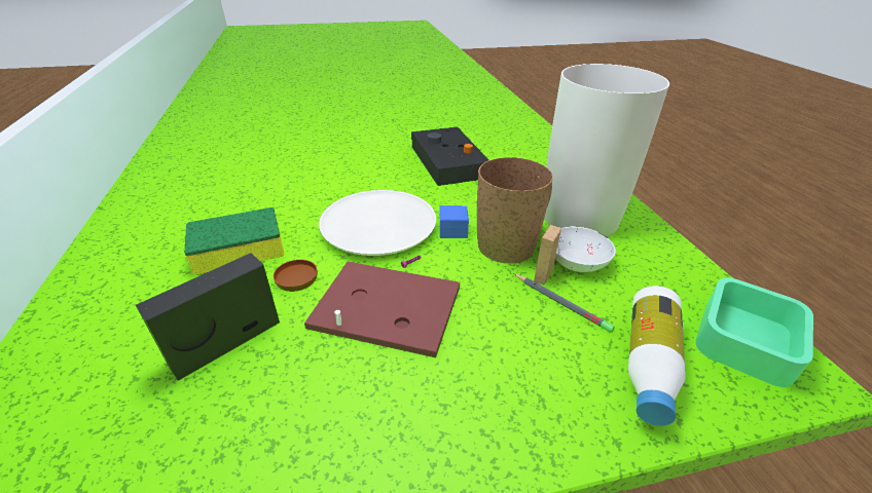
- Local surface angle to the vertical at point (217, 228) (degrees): 90
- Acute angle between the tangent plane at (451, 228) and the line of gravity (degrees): 0
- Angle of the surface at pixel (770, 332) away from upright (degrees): 90
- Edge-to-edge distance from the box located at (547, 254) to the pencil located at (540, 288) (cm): 0.5
